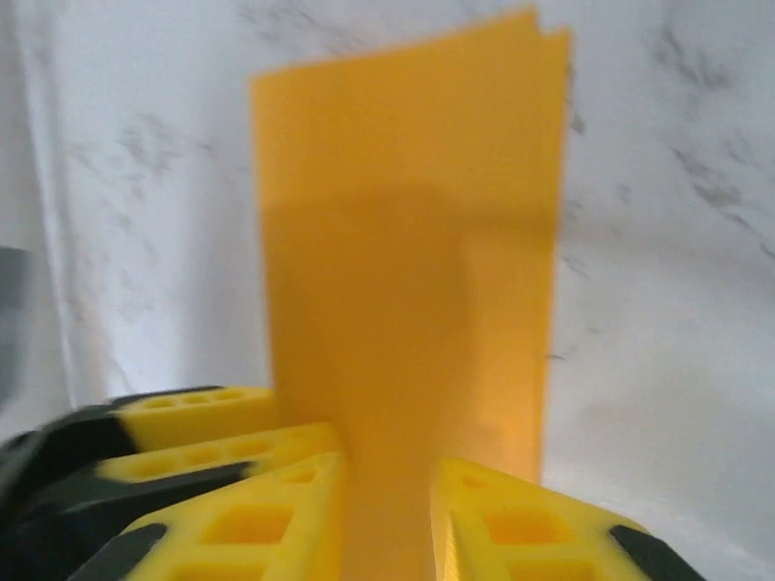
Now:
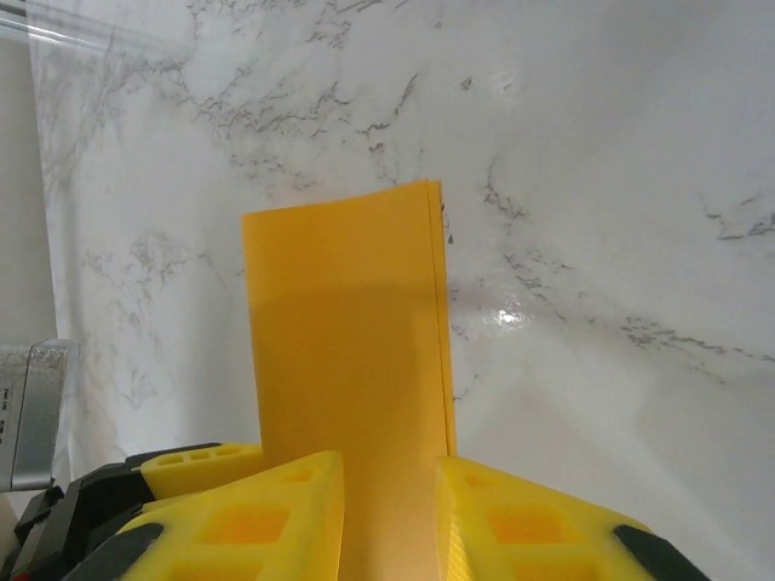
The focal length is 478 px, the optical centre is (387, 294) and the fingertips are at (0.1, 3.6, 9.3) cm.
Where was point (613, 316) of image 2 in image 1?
out of view
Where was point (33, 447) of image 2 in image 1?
out of view
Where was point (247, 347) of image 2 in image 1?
[257, 265]
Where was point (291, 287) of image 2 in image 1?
[318, 188]
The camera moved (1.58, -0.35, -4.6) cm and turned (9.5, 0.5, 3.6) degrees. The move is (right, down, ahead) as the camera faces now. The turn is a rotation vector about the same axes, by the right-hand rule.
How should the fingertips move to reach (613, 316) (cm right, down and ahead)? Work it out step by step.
Same point in image 1: out of view, so can't triangulate
Depth by eye ≈ 11.2 cm
Right of the camera = (x − centre x) × depth ÷ focal length = (613 − 387) × 11.2 ÷ 478 = 5.3 cm
Down from the camera = (y − centre y) × depth ÷ focal length = (316 − 294) × 11.2 ÷ 478 = 0.5 cm
Offset = (right, down, depth) − fingertips = (5.3, 0.5, 11.2) − (0.1, 3.6, 9.3) = (5.2, -3.1, 1.9) cm
Is that point where the fingertips would close? no
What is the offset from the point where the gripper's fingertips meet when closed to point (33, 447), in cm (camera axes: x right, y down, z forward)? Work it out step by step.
Same point in image 1: out of view, so can't triangulate
Depth by eye ≈ 14.7 cm
Right of the camera = (x − centre x) × depth ÷ focal length = (33 − 387) × 14.7 ÷ 478 = -10.9 cm
Down from the camera = (y − centre y) × depth ÷ focal length = (447 − 294) × 14.7 ÷ 478 = 4.7 cm
Offset = (right, down, depth) − fingertips = (-10.9, 4.7, 14.7) − (0.1, 3.6, 9.3) = (-11.0, 1.1, 5.4) cm
Is that point where the fingertips would close? no
